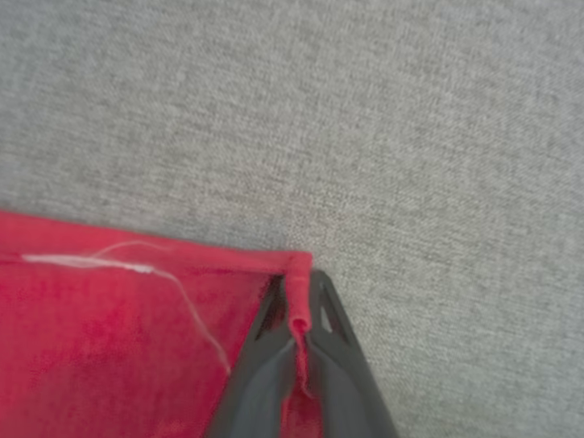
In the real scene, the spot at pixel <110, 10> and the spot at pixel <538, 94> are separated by 11.8 cm, point to point.
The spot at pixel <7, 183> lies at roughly 9.2 cm from the camera.
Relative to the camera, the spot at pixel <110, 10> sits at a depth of 10.1 cm.
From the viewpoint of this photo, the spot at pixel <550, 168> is 11.2 cm away.
